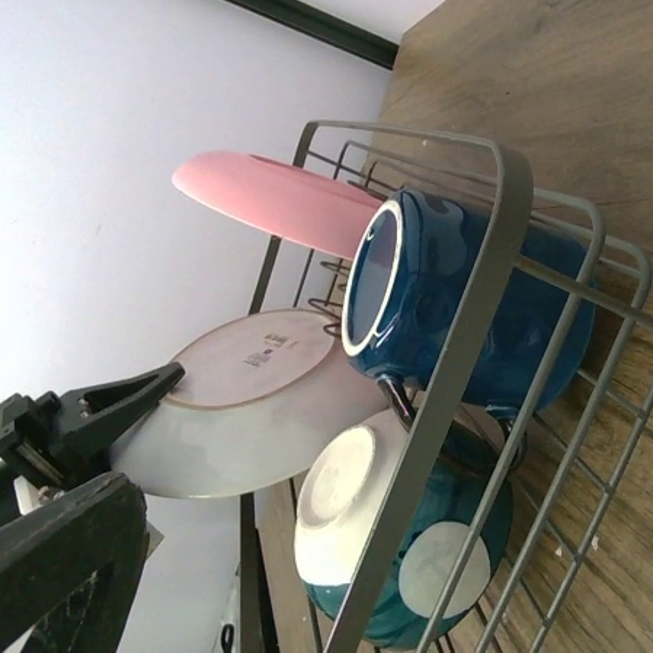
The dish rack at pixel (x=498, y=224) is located 0.07 metres from the end effector's fingertips.
